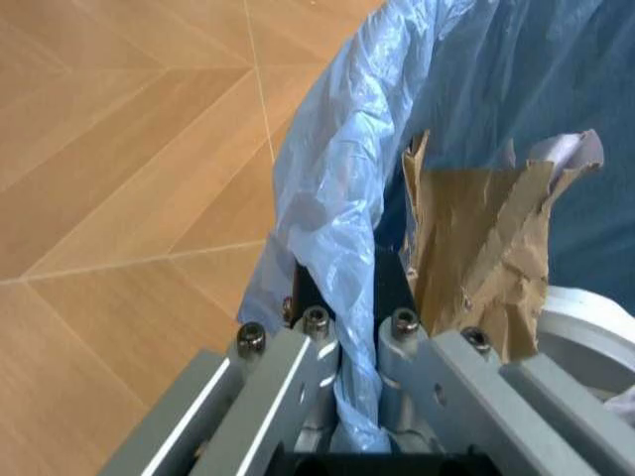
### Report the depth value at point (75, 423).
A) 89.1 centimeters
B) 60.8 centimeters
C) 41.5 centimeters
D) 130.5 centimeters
C)

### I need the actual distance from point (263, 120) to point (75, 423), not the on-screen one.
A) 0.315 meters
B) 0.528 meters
B)

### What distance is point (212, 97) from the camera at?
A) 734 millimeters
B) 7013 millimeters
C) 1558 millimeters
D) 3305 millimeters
A)

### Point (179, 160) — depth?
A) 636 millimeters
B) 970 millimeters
A)

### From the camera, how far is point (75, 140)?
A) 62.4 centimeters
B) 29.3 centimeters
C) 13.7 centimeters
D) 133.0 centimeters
A)

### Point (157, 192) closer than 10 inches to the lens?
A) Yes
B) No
B)

